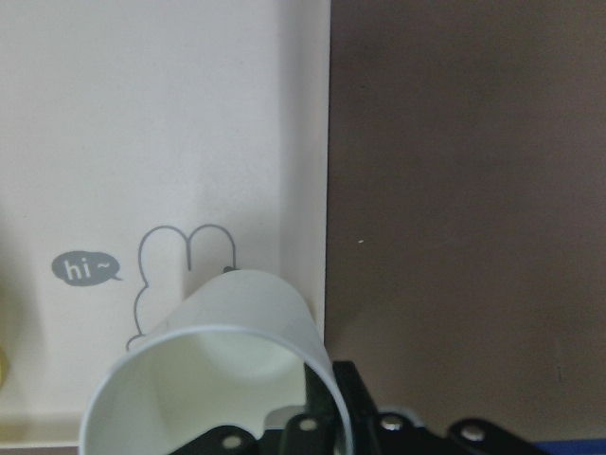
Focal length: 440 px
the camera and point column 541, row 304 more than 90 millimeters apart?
Yes.
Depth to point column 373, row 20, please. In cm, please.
About 17.7 centimeters.
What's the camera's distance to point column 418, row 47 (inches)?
About 7.1 inches.
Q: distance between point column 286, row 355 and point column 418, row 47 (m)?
About 0.146 meters.
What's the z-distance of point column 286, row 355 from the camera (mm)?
About 203 millimeters.
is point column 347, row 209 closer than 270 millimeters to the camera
Yes.
